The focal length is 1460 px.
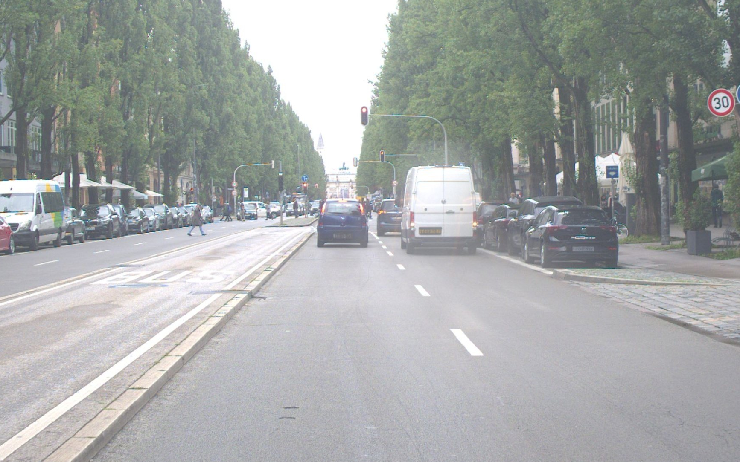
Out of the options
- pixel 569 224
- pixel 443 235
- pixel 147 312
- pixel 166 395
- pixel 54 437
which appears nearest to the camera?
pixel 54 437

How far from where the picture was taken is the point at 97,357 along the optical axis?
13.3m

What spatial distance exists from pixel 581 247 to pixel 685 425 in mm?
23040

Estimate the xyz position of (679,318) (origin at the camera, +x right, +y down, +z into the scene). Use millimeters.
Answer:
(3997, 1124, 18918)

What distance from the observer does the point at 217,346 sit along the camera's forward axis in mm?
15048

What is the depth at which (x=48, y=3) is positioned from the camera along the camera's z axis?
69075mm

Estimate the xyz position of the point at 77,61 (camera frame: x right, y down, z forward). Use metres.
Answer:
(-15.20, -8.77, 75.85)

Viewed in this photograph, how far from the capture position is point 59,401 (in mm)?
10537

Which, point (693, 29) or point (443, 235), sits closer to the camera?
point (693, 29)

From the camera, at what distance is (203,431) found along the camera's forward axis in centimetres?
959

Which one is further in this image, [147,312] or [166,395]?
[147,312]

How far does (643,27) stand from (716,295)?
21063 mm

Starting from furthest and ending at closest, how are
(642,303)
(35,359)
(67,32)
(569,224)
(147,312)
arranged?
(67,32) → (569,224) → (642,303) → (147,312) → (35,359)

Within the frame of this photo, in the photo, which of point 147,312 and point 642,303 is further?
point 642,303

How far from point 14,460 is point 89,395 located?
2.61 meters

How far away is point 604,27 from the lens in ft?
122

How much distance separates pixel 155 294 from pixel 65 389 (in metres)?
10.7

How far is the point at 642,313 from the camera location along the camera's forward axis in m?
19.7

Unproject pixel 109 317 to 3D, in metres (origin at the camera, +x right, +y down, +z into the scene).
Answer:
(-3.14, 1.03, 17.60)

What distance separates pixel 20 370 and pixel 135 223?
195 ft

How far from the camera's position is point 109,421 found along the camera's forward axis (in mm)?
9466

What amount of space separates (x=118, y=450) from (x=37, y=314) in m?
9.89

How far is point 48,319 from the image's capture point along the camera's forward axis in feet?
57.3
